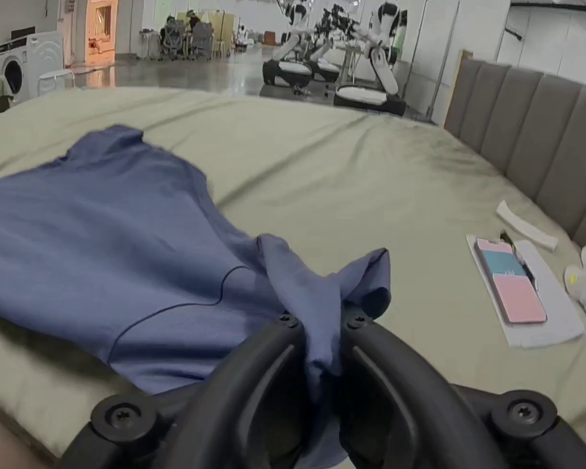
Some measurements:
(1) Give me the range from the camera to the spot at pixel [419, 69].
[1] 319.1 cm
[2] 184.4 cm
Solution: [1]
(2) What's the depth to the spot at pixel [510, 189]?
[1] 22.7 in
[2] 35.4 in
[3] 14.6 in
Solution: [1]
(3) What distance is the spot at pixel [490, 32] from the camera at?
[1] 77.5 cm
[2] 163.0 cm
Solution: [2]
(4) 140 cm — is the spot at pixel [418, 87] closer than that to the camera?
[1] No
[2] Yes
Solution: [1]
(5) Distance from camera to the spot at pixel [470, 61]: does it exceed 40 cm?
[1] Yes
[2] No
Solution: [1]
